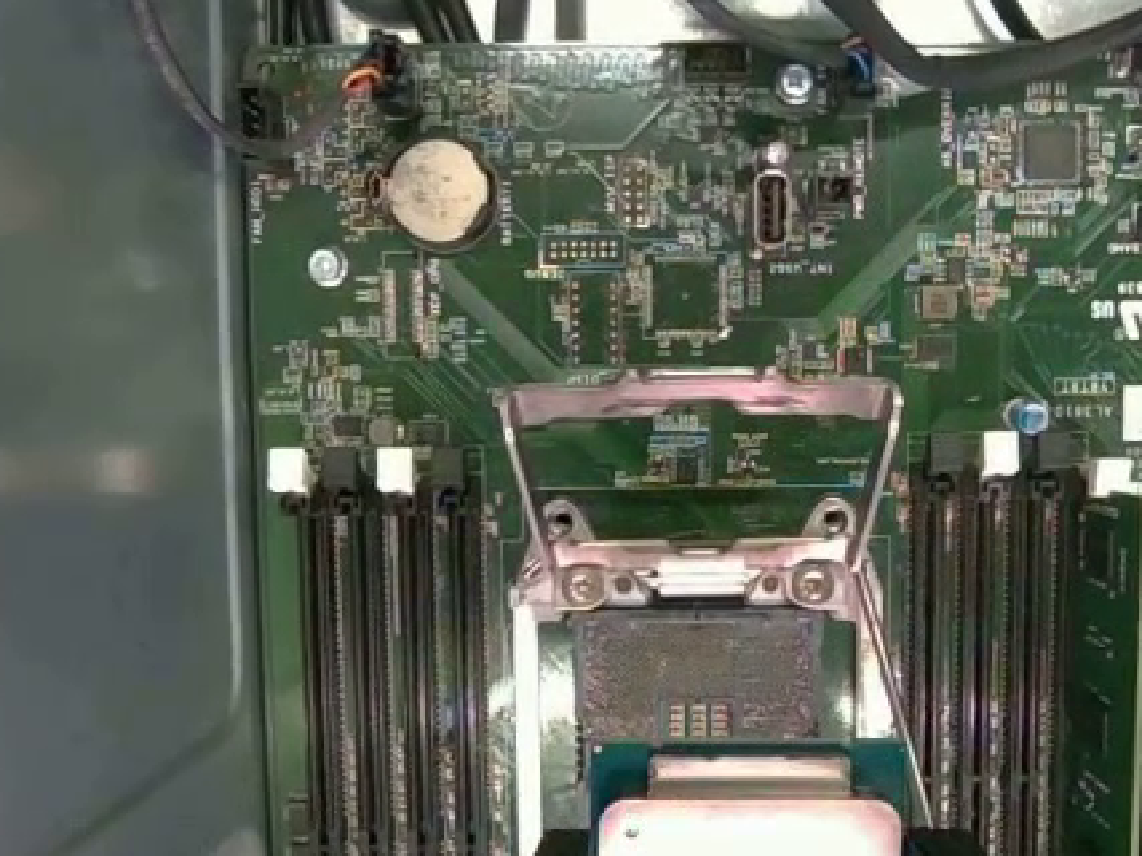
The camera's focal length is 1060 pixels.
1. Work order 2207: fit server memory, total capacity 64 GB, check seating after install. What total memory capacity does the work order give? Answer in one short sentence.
The work order gives a total capacity of 64 GB.
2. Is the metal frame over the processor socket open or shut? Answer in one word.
Open
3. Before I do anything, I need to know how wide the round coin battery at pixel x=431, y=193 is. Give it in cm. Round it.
2 cm
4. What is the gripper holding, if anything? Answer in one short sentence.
It is holding a processor chip with a shiny metal top and a green edge.
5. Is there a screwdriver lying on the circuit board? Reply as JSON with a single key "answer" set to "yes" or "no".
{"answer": "no"}
